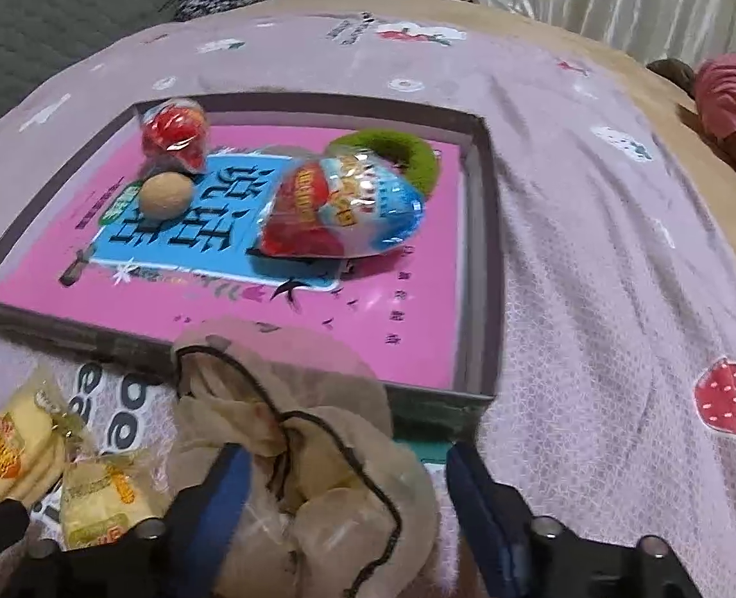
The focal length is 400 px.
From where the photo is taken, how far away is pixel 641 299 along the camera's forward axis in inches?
7.82

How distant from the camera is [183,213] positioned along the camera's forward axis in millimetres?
226

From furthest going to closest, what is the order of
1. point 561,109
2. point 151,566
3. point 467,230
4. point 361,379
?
point 561,109, point 467,230, point 361,379, point 151,566

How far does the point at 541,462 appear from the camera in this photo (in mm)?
135

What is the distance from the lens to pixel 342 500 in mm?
91

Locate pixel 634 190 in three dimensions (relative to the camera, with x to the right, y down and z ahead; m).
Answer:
(0.230, -0.102, 0.277)

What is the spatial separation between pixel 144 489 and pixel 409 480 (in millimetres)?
86

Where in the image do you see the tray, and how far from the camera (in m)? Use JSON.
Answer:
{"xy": [482, 259], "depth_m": 0.195}

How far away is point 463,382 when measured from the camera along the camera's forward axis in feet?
0.52

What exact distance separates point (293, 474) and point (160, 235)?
0.593ft

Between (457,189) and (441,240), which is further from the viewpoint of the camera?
(457,189)

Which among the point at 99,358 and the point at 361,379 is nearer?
the point at 361,379

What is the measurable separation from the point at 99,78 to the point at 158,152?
0.41m

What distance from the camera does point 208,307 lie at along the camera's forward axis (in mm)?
182

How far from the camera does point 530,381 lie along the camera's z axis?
0.528ft

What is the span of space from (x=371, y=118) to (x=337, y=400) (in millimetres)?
246

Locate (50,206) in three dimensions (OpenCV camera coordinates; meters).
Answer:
(-0.236, -0.079, 0.221)

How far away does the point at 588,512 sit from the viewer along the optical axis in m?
0.12

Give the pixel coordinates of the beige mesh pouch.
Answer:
(316, 464)
